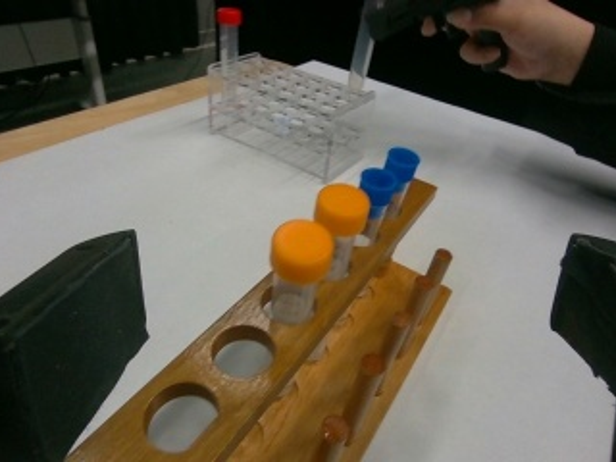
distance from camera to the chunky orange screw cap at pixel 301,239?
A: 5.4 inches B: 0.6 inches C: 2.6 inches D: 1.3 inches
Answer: A
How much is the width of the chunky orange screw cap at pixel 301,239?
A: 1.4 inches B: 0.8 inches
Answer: B
